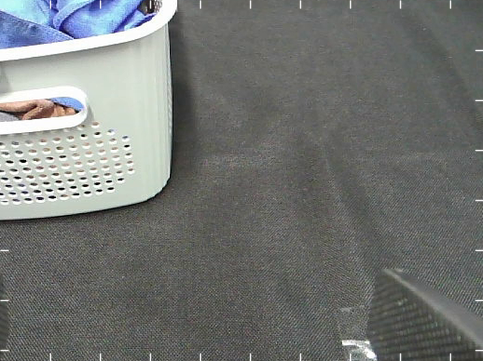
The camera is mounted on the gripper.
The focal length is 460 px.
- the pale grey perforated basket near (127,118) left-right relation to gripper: Left
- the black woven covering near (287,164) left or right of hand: Right
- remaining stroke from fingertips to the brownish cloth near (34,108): 0.355 m
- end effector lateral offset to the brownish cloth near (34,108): 0.150 m left
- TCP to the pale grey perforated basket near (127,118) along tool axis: 0.245 m
